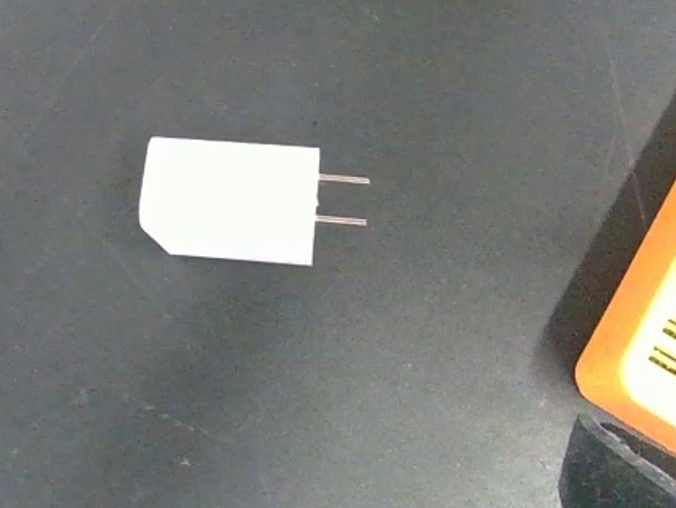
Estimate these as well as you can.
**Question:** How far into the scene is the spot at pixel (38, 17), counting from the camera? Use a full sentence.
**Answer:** Looking through the camera, the spot at pixel (38, 17) is about 241 mm away.

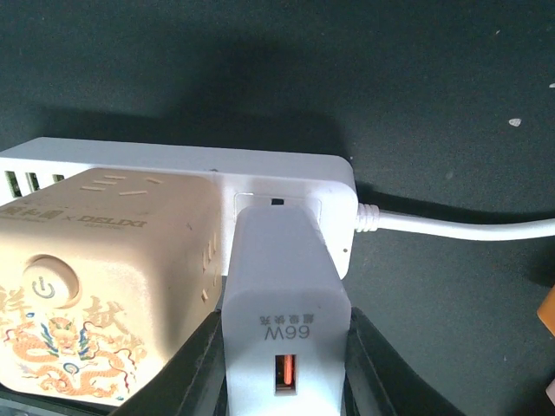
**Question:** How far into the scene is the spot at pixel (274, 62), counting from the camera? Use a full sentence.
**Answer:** Looking through the camera, the spot at pixel (274, 62) is about 137 mm away.

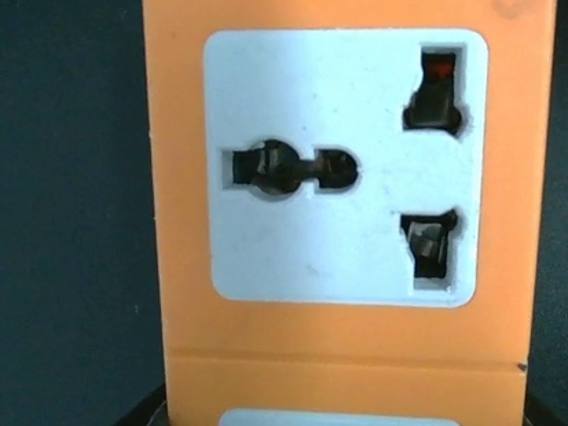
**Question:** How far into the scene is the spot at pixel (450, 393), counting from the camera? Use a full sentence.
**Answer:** Looking through the camera, the spot at pixel (450, 393) is about 68 mm away.

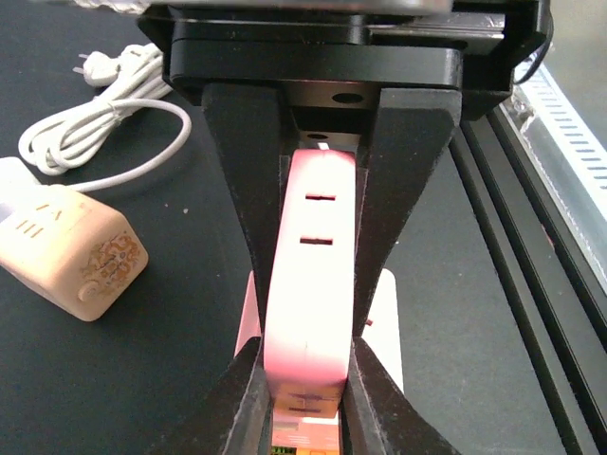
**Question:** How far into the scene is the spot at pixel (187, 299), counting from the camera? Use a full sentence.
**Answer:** Looking through the camera, the spot at pixel (187, 299) is about 244 mm away.

